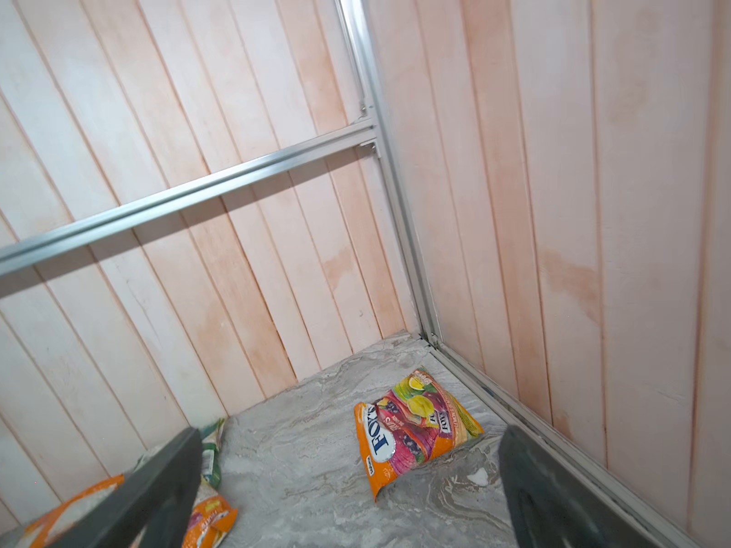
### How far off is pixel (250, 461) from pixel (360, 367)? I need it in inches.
9.1 in

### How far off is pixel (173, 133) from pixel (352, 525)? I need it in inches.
21.7 in

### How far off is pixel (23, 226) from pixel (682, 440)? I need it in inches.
31.4 in

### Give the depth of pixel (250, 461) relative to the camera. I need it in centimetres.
46.9 cm

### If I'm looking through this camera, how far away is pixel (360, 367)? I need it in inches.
23.2 in

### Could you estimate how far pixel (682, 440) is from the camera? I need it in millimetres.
264 mm

